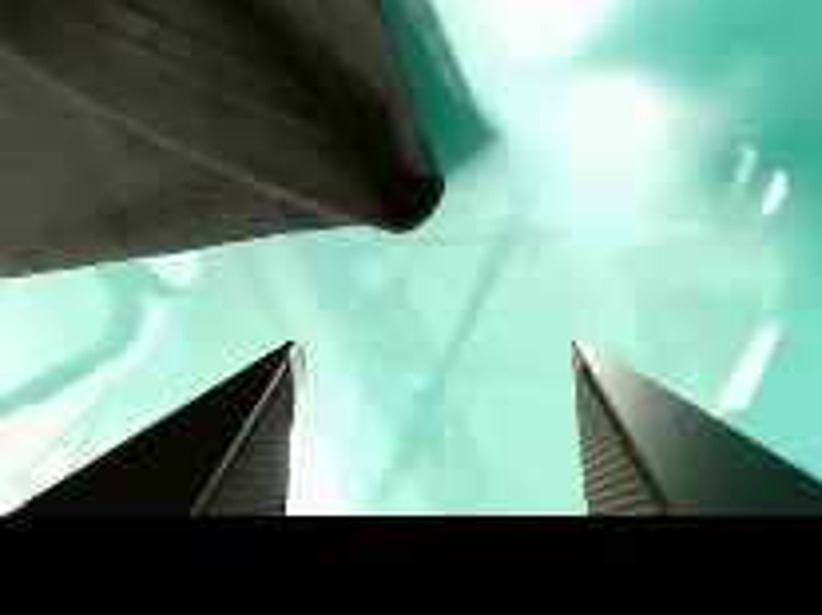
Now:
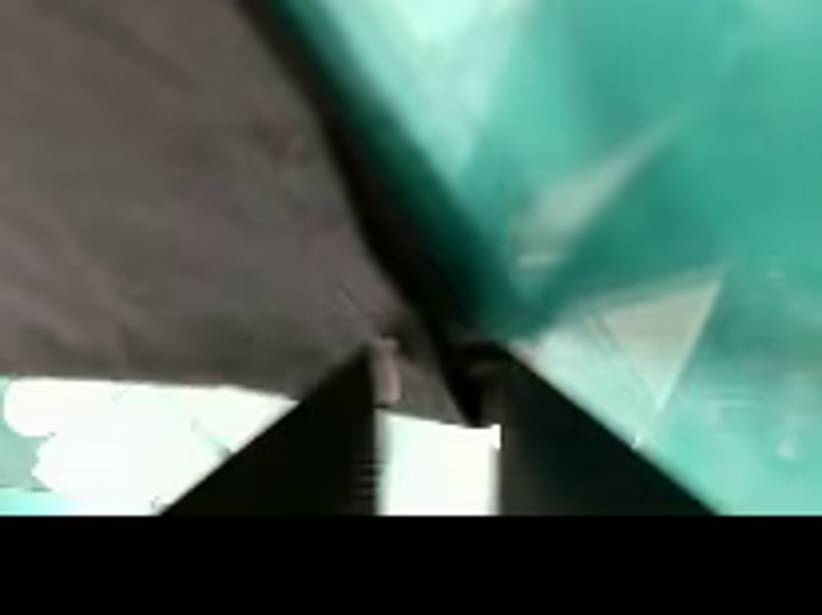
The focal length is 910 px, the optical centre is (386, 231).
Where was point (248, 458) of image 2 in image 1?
on the gripper
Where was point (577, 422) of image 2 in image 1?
on the gripper
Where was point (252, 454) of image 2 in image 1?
on the gripper
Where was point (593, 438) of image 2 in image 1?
on the gripper
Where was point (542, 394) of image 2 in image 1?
on the gripper
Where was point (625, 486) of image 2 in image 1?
on the gripper
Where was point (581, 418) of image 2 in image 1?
on the gripper
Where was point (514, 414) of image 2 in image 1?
on the gripper
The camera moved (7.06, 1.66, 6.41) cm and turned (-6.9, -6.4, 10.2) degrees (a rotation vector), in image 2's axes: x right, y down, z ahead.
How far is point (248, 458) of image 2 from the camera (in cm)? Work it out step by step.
Match in image 1: it moves with the camera, so can't triangulate
Estimated depth ≈ 11.7 cm
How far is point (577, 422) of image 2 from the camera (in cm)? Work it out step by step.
Match in image 1: it moves with the camera, so can't triangulate
Estimated depth ≈ 13.1 cm
